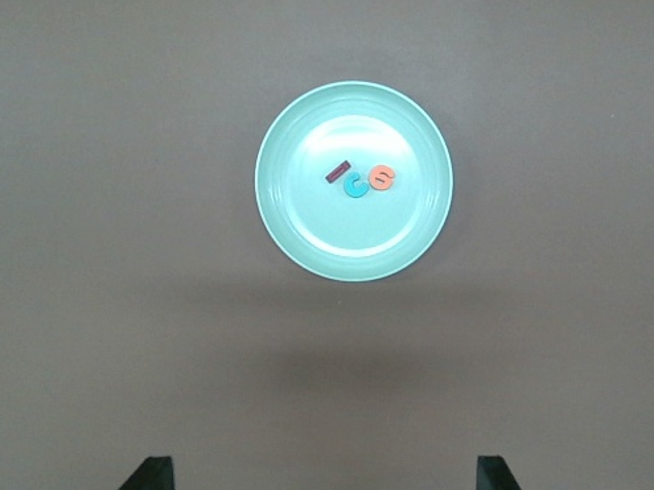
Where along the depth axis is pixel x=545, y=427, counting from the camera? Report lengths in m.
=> roughly 0.557 metres
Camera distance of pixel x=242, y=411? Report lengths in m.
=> roughly 0.573 metres
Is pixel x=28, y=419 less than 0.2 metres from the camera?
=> no
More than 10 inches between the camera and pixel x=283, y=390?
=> yes
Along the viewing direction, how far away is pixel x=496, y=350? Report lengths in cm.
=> roughly 54.9 centimetres
